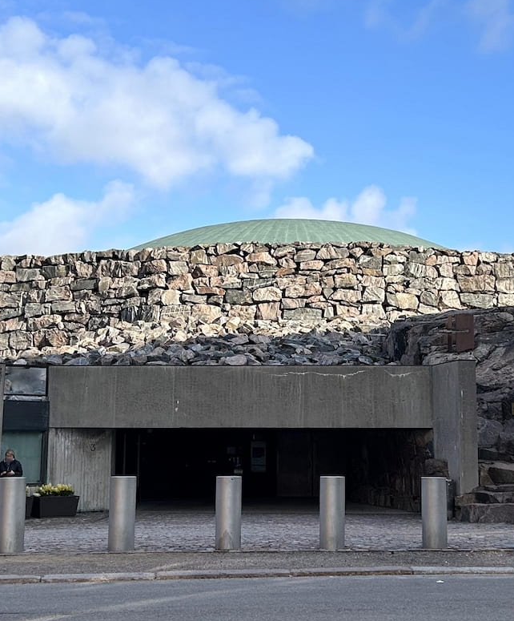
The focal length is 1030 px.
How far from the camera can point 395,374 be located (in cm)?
2025

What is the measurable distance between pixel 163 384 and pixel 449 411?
558cm

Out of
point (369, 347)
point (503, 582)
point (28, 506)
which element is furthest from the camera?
point (369, 347)

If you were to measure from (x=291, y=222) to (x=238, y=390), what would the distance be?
20.5 meters

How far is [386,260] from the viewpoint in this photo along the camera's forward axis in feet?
104

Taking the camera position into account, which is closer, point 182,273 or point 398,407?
point 398,407

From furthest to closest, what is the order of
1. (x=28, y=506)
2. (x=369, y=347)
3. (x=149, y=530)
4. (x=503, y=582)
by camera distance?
(x=369, y=347)
(x=28, y=506)
(x=149, y=530)
(x=503, y=582)

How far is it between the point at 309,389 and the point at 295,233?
17905 millimetres

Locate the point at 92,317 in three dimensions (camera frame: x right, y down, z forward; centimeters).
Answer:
(-503, 22, 3173)

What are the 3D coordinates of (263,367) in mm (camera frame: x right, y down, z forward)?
(136, 1115, 20365)

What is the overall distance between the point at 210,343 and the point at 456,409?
34.0ft

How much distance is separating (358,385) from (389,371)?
26.6 inches

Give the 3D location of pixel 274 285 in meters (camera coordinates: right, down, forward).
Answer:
(0.52, -0.74, 30.94)

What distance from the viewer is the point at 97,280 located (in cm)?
3257

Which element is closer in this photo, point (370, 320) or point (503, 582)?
point (503, 582)

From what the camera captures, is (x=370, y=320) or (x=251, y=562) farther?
(x=370, y=320)

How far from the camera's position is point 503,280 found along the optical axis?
31.8m

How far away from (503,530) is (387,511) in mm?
5543

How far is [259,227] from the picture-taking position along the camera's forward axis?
1536 inches

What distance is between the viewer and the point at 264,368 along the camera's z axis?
2035 cm

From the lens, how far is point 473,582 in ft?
34.4

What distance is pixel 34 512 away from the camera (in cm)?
1975

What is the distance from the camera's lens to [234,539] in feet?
43.7
